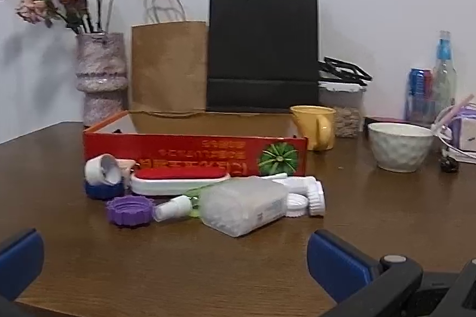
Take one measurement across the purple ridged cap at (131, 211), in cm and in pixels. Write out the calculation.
True size ≈ 5.2 cm
Endpoints: (106, 211), (153, 211)
Size in the image = 153 - 106 = 47 px
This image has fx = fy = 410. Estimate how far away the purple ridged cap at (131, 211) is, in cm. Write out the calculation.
Depth = focal length × true size / size in the image = 410 × 5.2 / 47 = 45.4 cm
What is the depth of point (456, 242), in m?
0.358
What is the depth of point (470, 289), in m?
0.066
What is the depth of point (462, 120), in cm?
63.5
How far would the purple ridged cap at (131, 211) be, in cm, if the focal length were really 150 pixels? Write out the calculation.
Depth = focal length × true size / size in the image = 150 × 5.2 / 47 = 16.6 cm
